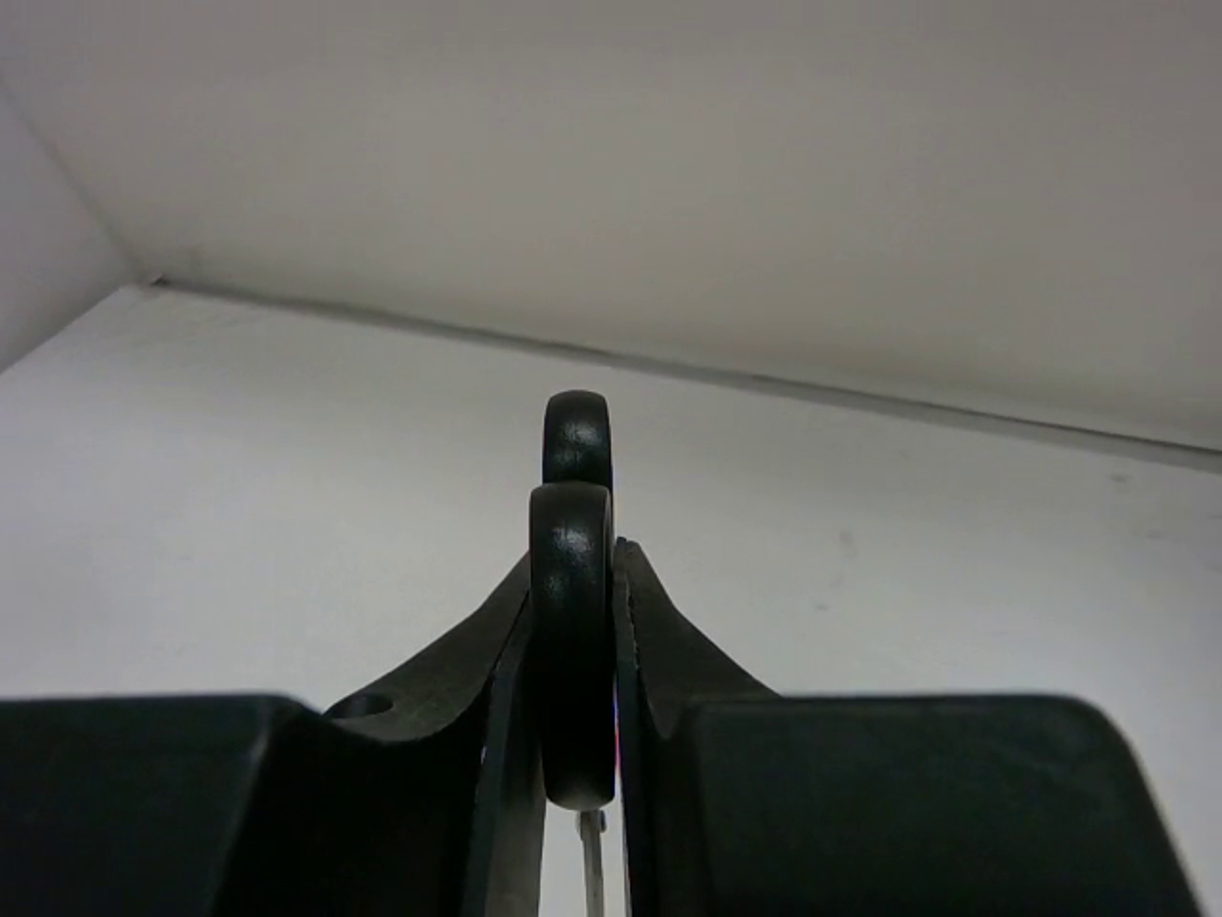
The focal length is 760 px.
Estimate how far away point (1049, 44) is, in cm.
36.8
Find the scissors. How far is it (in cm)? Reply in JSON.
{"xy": [573, 574], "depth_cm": 10.0}
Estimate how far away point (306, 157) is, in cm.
63.6
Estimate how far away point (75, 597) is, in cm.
53.2
